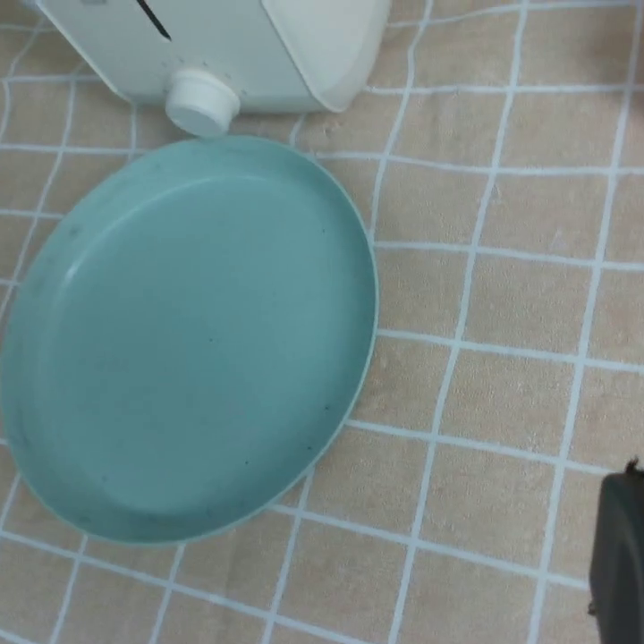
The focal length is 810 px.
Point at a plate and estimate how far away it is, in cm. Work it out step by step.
Pixel: (193, 320)
Opposite edges: (76, 525), (303, 154)
Span in pixels = sqrt((303 - 76)^2 + (525 - 154)^2) = 435 px
Real span ≈ 19.0 cm
Depth = focal length * real span / span in pixels = 810 * 19.0 / 435 = 35.4 cm
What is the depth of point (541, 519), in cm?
29.1
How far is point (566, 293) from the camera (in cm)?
31.6
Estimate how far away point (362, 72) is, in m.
0.356
